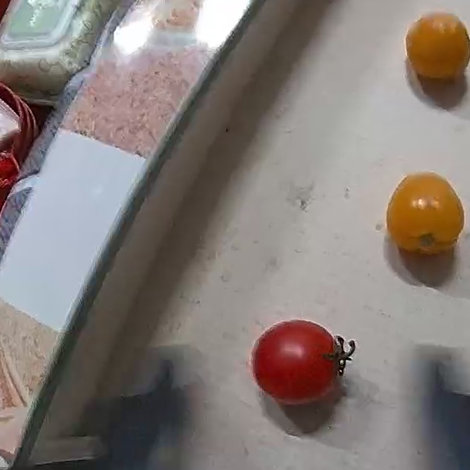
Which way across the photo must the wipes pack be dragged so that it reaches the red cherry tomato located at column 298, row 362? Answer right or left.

right

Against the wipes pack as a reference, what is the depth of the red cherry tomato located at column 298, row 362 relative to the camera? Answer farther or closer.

closer

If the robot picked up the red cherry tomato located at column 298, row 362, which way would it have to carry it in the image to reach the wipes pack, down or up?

up

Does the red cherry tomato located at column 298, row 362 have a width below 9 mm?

no

